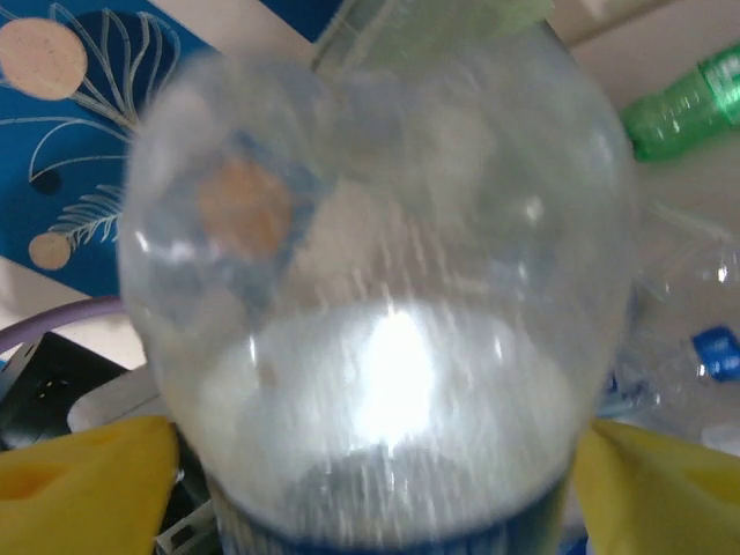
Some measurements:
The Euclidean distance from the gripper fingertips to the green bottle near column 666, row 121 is 16.2 in.
